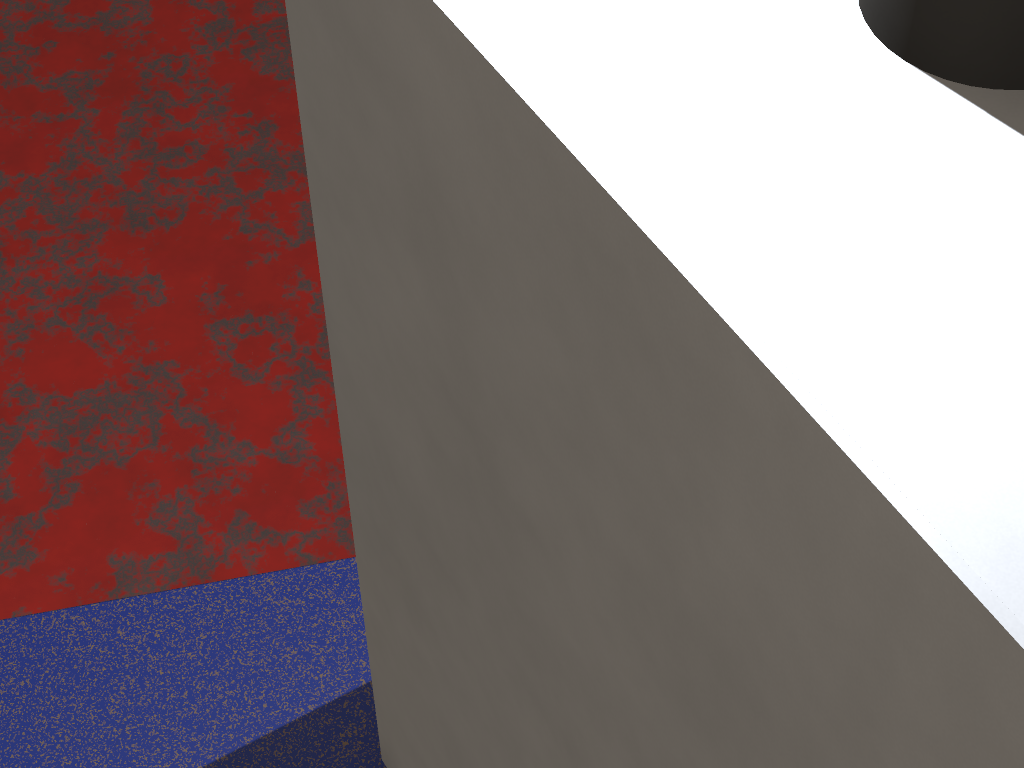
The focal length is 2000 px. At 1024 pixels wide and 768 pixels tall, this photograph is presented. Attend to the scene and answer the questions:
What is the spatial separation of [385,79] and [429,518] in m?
0.225

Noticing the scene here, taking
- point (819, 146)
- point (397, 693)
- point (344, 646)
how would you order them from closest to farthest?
point (819, 146) < point (397, 693) < point (344, 646)

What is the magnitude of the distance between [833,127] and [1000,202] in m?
0.049

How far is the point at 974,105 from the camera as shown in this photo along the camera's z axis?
535 mm

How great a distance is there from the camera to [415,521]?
2.681 feet

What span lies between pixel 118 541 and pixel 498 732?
1197 millimetres

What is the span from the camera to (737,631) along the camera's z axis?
562 mm

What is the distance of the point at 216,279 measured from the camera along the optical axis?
2.202 meters

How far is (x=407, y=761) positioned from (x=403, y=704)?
0.060m

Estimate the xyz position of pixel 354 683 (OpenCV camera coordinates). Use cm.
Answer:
(-8.8, 16.7, 111.4)

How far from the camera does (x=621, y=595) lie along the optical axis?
634 millimetres

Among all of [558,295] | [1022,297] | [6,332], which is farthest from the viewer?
[6,332]

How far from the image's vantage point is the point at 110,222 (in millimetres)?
2261

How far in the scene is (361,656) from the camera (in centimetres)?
112.5

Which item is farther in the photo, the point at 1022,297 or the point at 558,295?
the point at 558,295

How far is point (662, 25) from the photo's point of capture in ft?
1.832

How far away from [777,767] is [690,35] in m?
0.211

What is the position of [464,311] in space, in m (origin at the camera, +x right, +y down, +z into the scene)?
(-0.016, -0.024, 0.655)

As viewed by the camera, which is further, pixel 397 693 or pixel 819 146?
pixel 397 693

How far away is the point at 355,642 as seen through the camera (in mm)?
1131

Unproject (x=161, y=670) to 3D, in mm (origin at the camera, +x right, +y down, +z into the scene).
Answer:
(-197, 161, 1121)

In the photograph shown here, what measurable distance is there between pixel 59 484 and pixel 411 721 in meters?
1.122

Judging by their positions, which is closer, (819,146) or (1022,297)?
(1022,297)
